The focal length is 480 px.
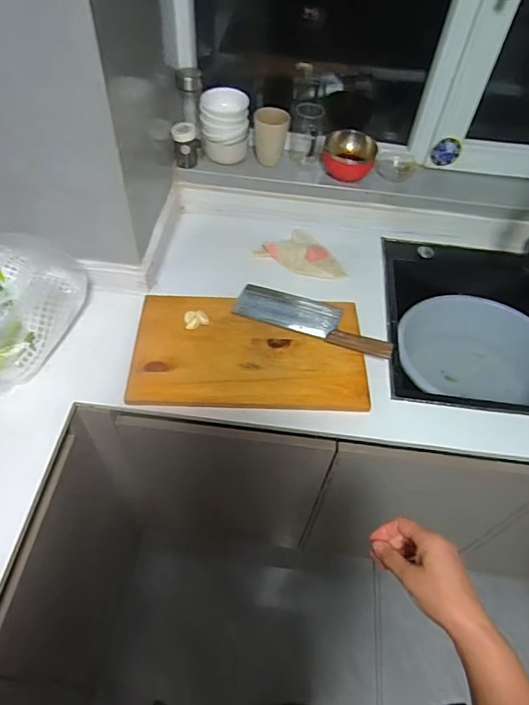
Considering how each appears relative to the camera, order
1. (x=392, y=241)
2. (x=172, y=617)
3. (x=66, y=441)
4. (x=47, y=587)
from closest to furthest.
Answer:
(x=66, y=441) < (x=392, y=241) < (x=47, y=587) < (x=172, y=617)

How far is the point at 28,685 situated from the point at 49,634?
0.109m

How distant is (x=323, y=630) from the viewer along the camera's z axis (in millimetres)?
1340

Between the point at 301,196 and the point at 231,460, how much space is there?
81.1 centimetres

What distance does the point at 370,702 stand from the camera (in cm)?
121.5

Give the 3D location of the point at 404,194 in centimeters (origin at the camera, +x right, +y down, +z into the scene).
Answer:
(33.2, -37.5, 113.8)

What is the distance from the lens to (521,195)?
3.442 feet

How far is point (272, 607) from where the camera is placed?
1.413 metres

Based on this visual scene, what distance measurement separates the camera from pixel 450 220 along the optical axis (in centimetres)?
113.6

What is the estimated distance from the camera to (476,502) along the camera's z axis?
135.0 centimetres

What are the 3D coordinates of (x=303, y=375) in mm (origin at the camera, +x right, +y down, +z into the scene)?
(69, 41, 847)

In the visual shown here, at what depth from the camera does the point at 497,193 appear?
1075 mm

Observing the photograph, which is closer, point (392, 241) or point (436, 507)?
point (392, 241)

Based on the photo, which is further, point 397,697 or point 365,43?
point 365,43

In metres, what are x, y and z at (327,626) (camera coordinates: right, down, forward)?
(0.177, 0.764, 1.341)

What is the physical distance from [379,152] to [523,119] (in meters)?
0.349

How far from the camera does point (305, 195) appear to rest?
1.149 meters

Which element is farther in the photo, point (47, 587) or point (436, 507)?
point (436, 507)

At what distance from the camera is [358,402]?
81.8 cm

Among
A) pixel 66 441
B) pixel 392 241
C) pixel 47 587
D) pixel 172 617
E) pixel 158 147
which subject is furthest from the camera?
pixel 172 617

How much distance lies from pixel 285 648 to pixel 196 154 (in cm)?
132.5

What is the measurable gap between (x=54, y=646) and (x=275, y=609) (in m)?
0.598

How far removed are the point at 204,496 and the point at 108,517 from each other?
0.283 metres
